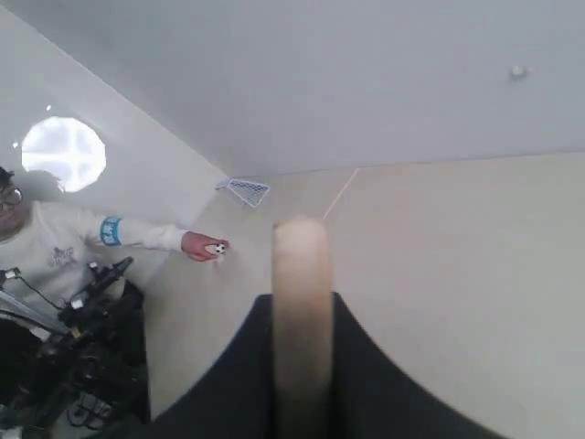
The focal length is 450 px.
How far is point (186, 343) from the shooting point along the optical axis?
1170 mm

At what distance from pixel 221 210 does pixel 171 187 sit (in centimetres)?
47.7

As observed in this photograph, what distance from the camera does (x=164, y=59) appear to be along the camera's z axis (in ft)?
4.10

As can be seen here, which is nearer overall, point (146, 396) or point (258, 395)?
point (258, 395)

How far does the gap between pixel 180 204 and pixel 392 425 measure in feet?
7.35

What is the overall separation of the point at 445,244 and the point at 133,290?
1.75 meters

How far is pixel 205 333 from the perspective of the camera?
1.11m

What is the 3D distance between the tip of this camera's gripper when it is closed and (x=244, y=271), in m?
1.06

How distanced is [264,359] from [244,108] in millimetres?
1126

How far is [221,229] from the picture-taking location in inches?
65.56

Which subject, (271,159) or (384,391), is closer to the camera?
(384,391)

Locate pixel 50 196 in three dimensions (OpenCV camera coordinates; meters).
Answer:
(-1.075, -0.028, 2.033)

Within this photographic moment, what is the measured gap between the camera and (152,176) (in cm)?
218.3

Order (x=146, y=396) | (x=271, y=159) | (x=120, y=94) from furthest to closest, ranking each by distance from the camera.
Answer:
(x=120, y=94)
(x=271, y=159)
(x=146, y=396)

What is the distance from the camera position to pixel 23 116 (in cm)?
198.1

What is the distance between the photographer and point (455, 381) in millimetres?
452

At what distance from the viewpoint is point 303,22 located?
661 mm

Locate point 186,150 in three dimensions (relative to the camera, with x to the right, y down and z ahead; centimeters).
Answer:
(-51.8, -25.6, 222.6)

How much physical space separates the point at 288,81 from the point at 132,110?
4.888 ft

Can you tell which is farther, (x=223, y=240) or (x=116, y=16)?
(x=223, y=240)

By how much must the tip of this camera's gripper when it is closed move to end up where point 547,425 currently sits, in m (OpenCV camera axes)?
(0.201, 0.143, 0.238)

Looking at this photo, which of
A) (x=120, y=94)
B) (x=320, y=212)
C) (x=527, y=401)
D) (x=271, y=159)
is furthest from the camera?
(x=120, y=94)

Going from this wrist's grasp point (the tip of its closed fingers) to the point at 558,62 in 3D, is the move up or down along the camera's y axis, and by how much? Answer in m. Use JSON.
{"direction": "up", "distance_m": 0.169}

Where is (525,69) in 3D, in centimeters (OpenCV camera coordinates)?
(24.3, -13.8, 47.2)

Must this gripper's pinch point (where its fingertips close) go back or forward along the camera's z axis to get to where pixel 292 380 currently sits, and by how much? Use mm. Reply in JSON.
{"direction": "back", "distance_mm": 35}

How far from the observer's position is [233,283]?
3.873 ft

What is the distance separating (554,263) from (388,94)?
1.112 ft
